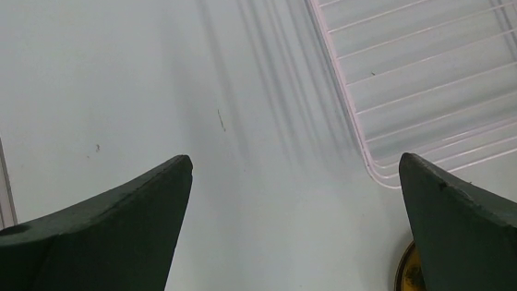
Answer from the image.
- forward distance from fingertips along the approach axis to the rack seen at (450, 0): 0.26 m
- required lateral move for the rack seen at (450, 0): right
